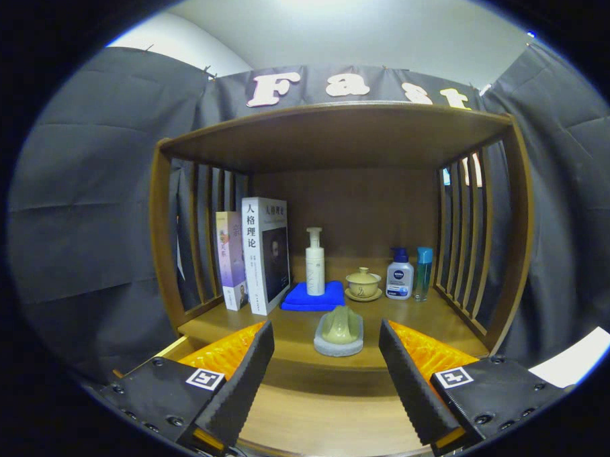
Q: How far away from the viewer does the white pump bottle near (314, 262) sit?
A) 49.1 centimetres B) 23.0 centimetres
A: A
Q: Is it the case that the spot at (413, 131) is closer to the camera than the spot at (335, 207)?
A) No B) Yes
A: B
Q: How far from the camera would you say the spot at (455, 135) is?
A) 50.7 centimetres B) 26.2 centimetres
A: B
